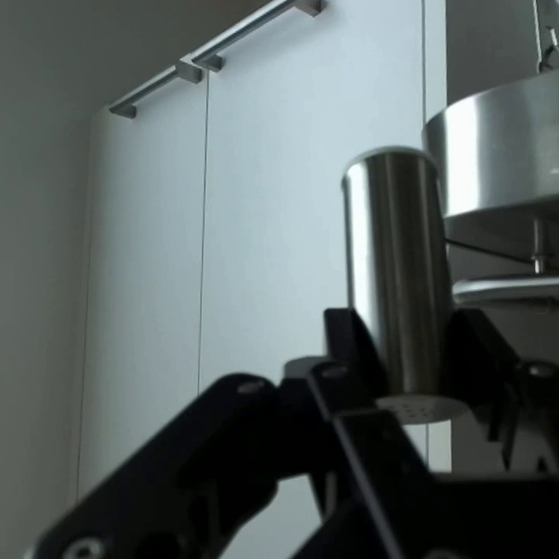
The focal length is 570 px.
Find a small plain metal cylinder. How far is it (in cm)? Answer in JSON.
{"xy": [397, 249], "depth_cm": 15.6}
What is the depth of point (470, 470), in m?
0.381
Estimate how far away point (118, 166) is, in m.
0.776
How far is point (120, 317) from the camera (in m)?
0.735
